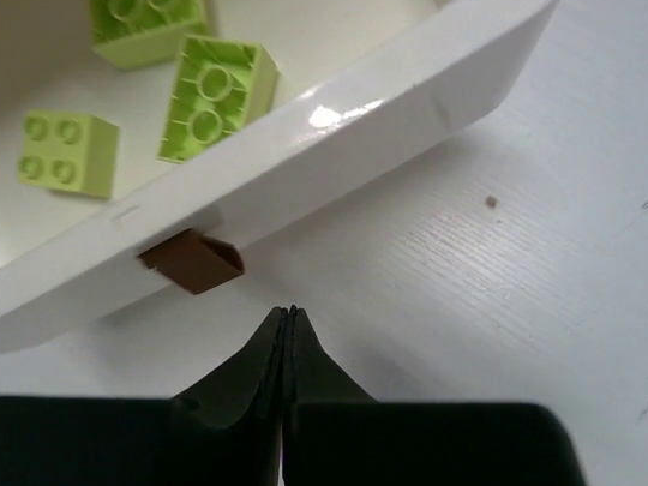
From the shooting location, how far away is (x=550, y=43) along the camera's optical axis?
25.3 cm

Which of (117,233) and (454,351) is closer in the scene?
(117,233)

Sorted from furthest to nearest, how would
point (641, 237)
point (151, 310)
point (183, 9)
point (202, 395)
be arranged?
point (151, 310) → point (641, 237) → point (183, 9) → point (202, 395)

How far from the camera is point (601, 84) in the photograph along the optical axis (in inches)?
9.72

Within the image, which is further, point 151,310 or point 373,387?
point 151,310

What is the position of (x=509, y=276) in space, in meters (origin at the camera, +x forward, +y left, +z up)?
(0.249, -0.098, -0.018)

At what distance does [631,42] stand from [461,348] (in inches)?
6.99

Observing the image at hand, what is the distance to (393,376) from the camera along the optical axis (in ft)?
0.85

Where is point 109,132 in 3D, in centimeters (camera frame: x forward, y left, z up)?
(21.3, 9.8, 5.0)

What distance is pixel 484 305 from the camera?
0.25 metres

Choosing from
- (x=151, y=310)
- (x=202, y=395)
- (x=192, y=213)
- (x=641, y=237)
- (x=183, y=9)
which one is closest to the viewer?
(x=202, y=395)

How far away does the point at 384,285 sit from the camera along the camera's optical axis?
0.861 ft

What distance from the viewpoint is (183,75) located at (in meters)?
0.19

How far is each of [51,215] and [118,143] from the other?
46mm

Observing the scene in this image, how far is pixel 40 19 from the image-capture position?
21.9 centimetres

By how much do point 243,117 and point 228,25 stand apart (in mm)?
57

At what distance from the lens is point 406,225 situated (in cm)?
26.2

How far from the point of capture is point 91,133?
0.20 m

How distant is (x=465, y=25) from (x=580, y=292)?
18.3cm

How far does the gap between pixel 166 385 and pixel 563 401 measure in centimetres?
22.7

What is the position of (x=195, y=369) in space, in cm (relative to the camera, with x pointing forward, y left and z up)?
(28.3, 7.9, -7.8)

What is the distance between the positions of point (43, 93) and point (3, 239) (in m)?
0.07

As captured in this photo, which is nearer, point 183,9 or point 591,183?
point 183,9
